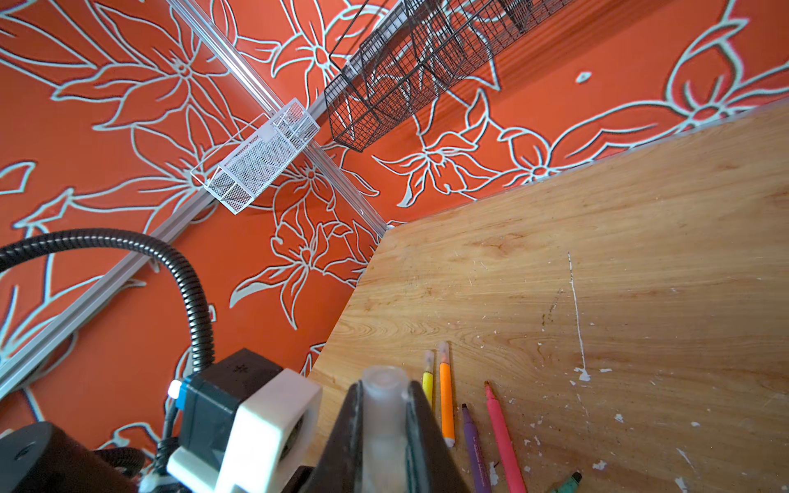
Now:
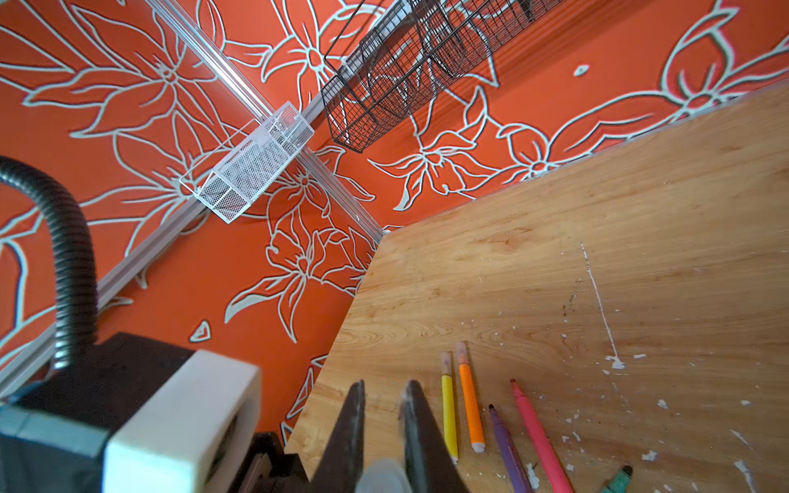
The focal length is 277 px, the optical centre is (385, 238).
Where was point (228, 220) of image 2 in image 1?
[235, 211]
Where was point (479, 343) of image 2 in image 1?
[461, 344]
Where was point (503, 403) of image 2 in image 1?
[475, 403]
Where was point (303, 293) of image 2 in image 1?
[305, 283]
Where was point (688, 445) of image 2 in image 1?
[636, 459]
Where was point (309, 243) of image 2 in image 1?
[313, 235]
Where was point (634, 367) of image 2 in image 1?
[598, 381]
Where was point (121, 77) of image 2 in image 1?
[140, 73]
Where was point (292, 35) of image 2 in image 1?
[300, 32]
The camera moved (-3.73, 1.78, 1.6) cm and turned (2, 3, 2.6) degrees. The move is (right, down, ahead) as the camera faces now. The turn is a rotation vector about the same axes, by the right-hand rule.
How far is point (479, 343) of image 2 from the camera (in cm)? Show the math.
Same point in image 1: (461, 344)
Lens distortion: small
With the camera's turn undone = (461, 344) rotated by (-2, -3, -2.6) degrees = (451, 350)
Disparity in x = 451 − 479 = -28 px
Pixels from centre = 451 − 385 = 66 px
Depth = (focal length × move right − pixels from centre × move ahead) / disparity = (277 × (-3.73) − 66 × 1.6) / (-28) = (-1033.21 − 105.6) / (-28) = -1138.81 / (-28) = 40.7 cm
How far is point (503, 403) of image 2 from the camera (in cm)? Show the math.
Same point in image 1: (475, 403)
Lens distortion: small, but non-square pixels can throw off triangulation
Depth by eye ≈ 34.1 cm
